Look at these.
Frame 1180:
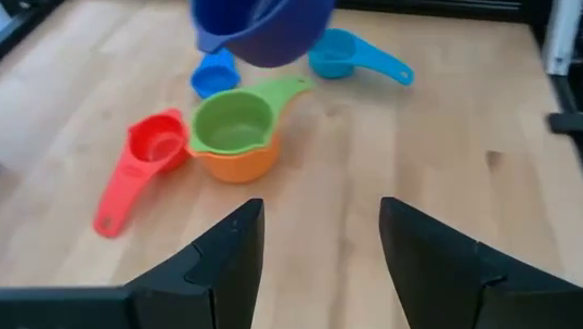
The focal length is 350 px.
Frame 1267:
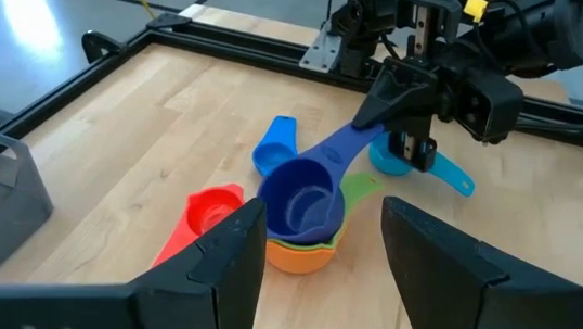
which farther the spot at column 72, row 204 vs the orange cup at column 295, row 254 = spot at column 72, row 204
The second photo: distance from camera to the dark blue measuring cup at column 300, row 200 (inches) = 12.8
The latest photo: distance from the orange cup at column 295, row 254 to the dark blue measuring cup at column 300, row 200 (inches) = 1.9
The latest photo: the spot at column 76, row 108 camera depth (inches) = 19.7
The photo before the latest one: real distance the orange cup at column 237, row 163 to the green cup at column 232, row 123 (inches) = 2.5
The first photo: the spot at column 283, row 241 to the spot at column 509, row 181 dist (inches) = 9.2
